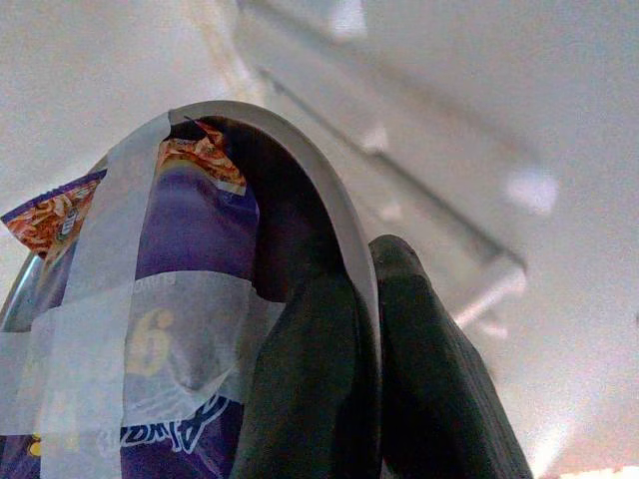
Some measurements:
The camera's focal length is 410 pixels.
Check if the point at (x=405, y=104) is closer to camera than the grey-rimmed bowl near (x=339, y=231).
No
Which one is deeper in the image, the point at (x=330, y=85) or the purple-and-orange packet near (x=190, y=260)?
The point at (x=330, y=85)
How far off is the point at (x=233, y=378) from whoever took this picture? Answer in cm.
8.4 cm
